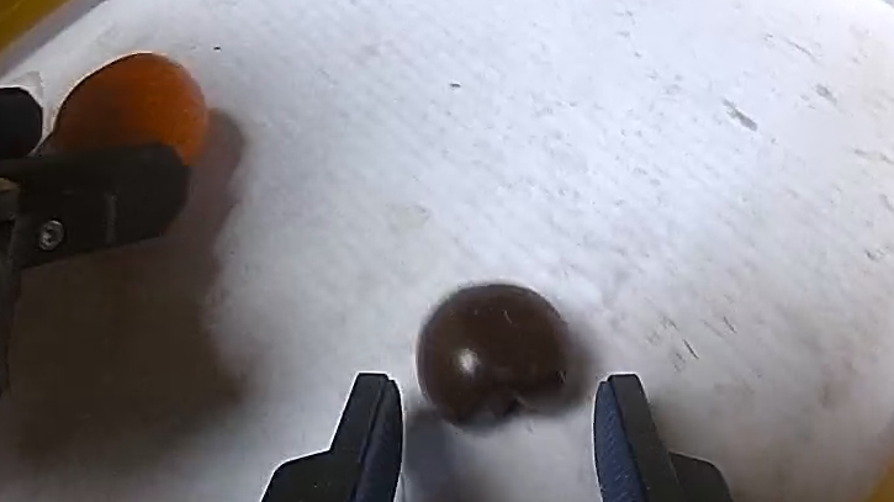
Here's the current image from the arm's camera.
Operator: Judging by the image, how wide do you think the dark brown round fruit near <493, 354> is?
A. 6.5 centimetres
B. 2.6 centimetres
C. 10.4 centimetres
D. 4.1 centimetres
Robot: B
